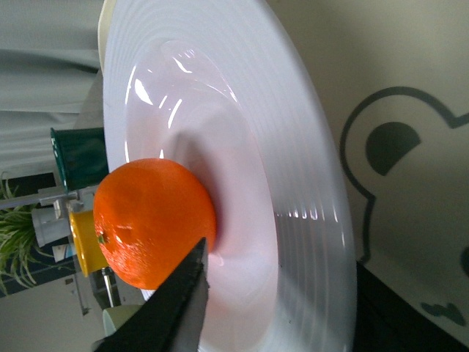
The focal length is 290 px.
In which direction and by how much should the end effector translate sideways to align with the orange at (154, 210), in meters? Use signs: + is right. -0.048
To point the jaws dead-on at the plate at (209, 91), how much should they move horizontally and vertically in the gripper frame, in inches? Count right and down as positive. [-0.8, -1.4]
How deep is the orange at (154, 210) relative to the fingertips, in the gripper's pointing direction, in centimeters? 4.3
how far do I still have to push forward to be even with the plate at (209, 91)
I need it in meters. 0.069
